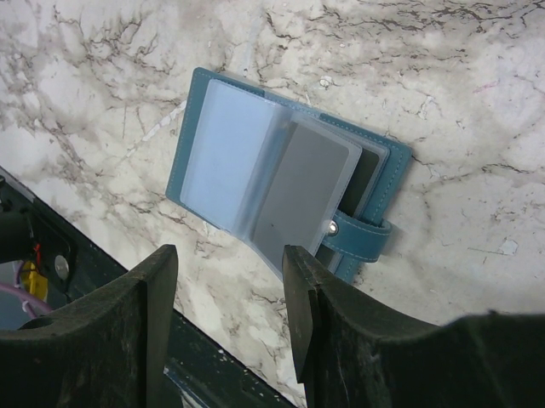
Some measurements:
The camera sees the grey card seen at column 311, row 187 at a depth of 0.21 metres.
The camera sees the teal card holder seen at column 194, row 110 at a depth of 0.26 metres.
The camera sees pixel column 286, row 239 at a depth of 0.23 metres.
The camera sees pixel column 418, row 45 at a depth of 0.19 metres.
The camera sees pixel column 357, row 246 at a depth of 0.20 metres.
